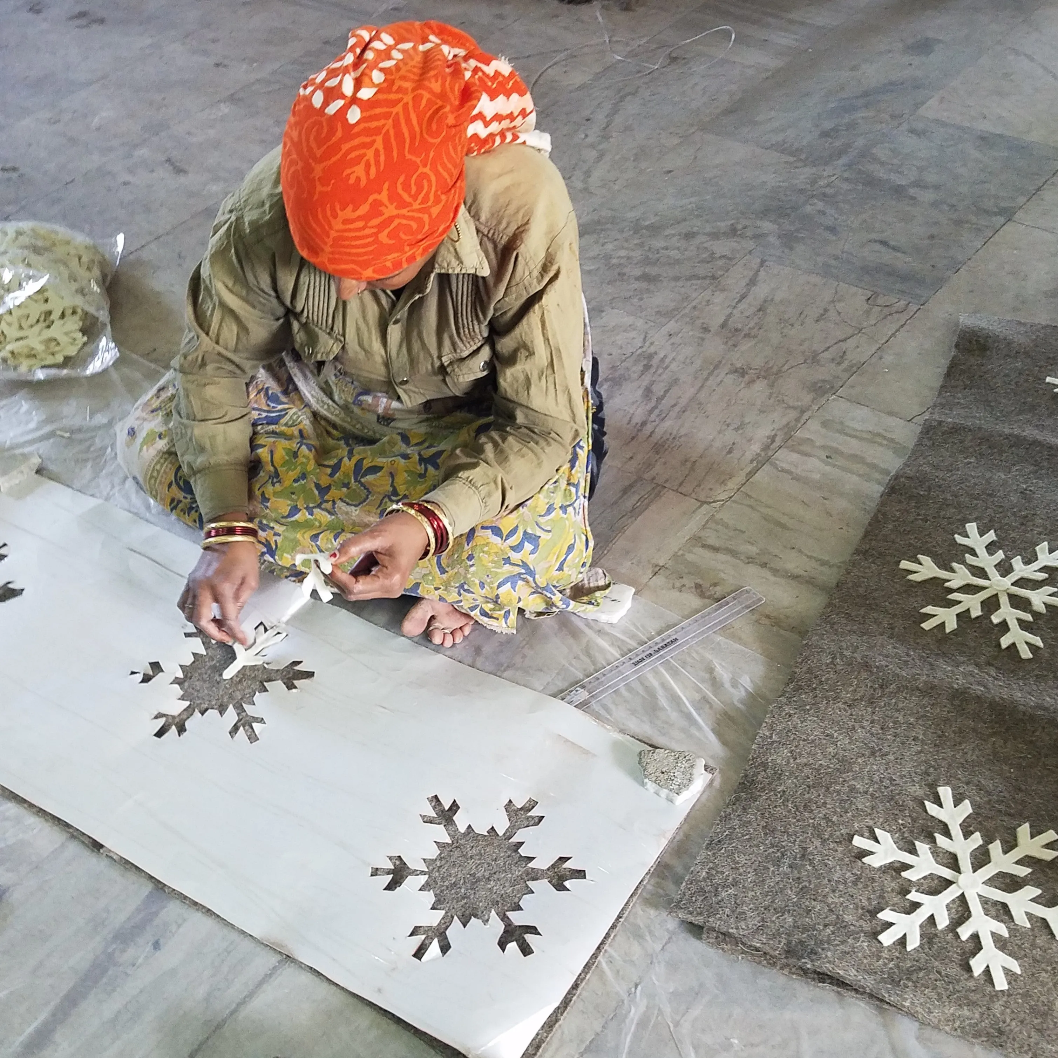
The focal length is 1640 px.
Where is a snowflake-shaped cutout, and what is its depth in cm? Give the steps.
Position in the image: (477, 877)
Edges: (386, 890), (568, 856)
Size in the image = √((568 - 386)² + (890 - 856)²) = 185 px
Real size ≈ 20.7 cm
Depth = focal length × real size / size in the image = 1640 × 20.7 / 185 = 183.5 cm
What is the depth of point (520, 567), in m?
1.984
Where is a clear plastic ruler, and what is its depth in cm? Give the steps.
Position in the image: (662, 648)
Edges: (567, 703), (758, 592)
Size in the image = √((758 - 567)² + (703 - 592)²) = 221 px
Real size ≈ 27.9 cm
Depth = focal length × real size / size in the image = 1640 × 27.9 / 221 = 207.0 cm
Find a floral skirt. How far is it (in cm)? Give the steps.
Position in the image: (363, 489)
Edges: (126, 421), (608, 582)
Size in the image = √((608 - 126)² + (582 - 421)²) = 508 px
Real size ≈ 63.5 cm
Depth = focal length × real size / size in the image = 1640 × 63.5 / 508 = 205.0 cm
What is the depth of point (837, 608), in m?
2.102
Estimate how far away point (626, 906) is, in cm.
180.9
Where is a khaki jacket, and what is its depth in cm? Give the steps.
Position in the image: (401, 339)
Edges: (179, 354), (582, 319)
Size in the image = √((582 - 179)² + (354 - 319)²) = 405 px
Real size ≈ 46.8 cm
Depth = focal length × real size / size in the image = 1640 × 46.8 / 405 = 189.5 cm
